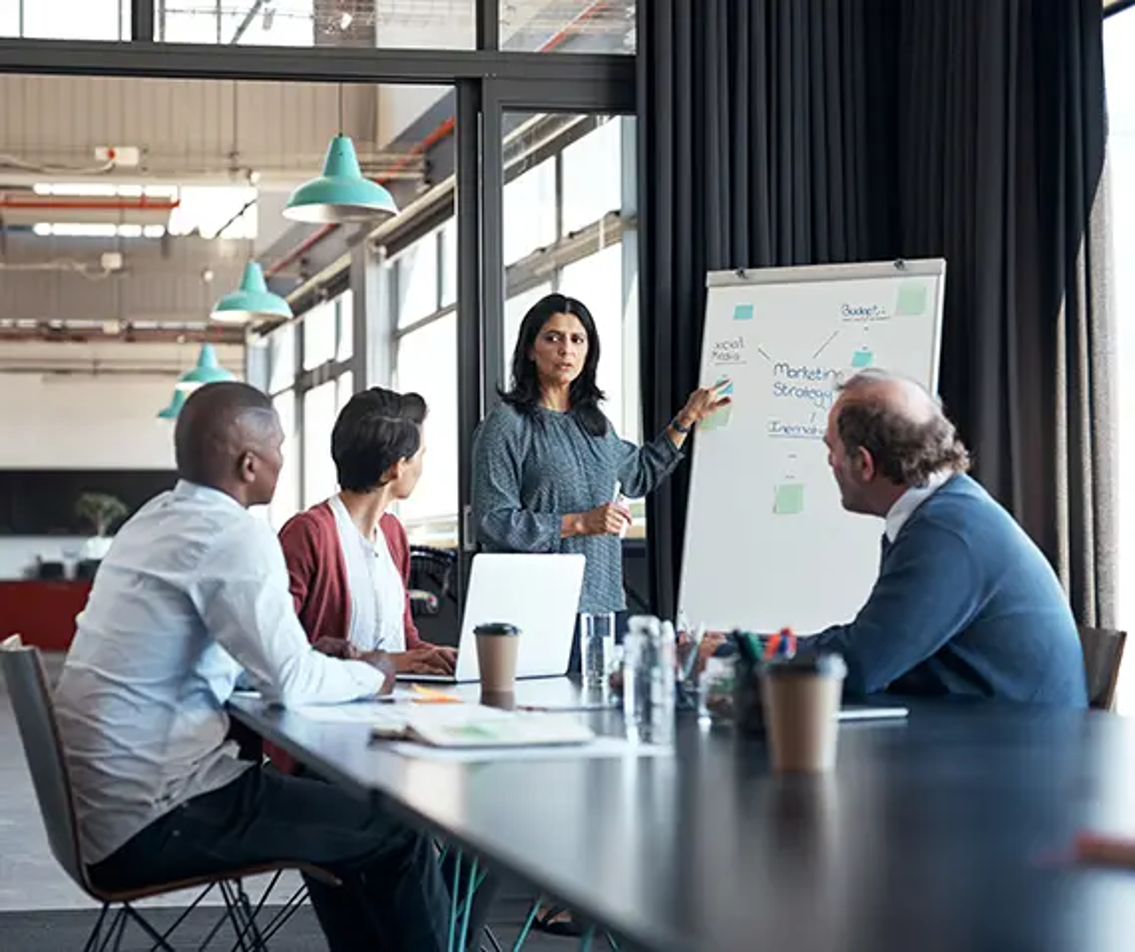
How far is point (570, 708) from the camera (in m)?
3.07
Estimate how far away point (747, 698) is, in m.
2.57
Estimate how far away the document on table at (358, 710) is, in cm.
301.6
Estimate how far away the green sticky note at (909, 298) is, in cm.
558.6
